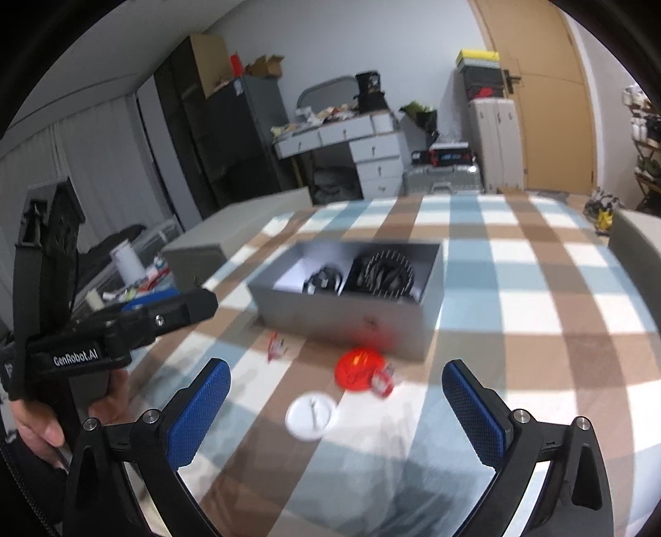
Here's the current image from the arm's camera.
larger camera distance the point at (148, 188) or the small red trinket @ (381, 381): the point at (148, 188)
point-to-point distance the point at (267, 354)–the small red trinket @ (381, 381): 13cm
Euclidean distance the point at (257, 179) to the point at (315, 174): 50cm
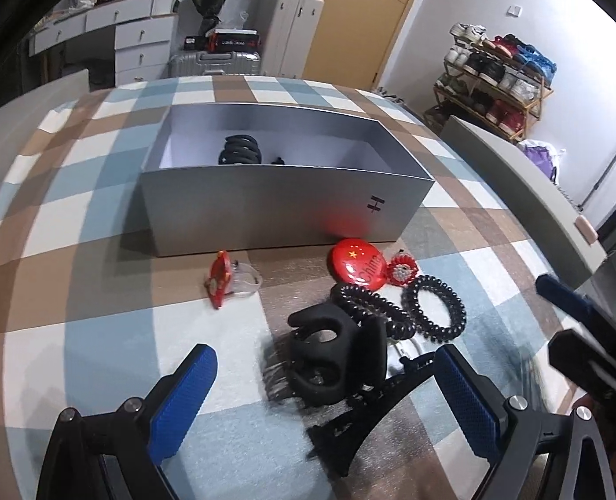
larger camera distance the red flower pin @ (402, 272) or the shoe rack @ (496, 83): the shoe rack
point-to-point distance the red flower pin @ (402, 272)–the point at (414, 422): 10cm
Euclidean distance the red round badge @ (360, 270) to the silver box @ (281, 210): 7cm
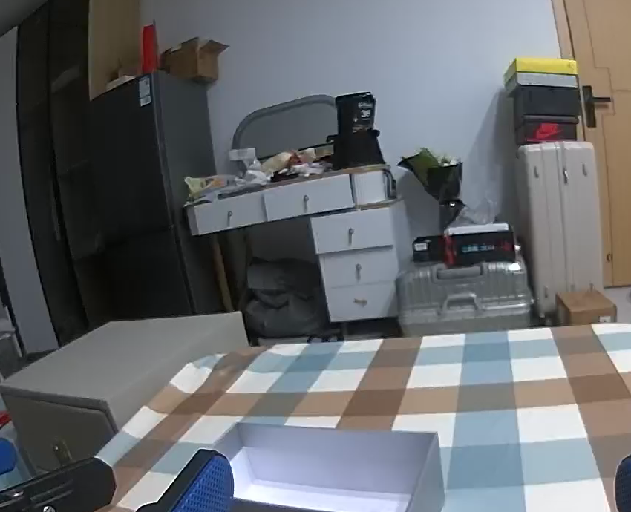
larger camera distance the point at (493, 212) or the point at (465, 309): the point at (493, 212)
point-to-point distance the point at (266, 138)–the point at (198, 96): 50cm
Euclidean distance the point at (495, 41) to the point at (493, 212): 91cm
